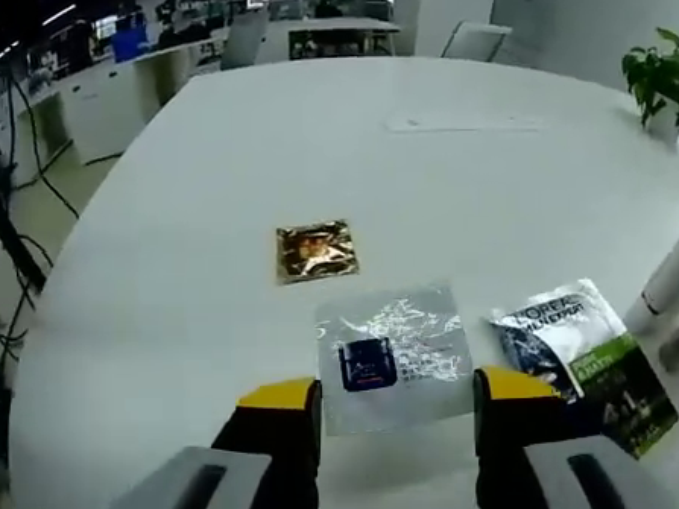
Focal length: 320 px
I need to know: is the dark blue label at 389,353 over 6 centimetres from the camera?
yes
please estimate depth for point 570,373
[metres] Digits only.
0.166
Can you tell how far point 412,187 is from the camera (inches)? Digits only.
13.1
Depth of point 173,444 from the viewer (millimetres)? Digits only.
157
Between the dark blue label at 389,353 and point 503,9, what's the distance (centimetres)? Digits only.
392.1
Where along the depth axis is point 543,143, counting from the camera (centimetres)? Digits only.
42.3
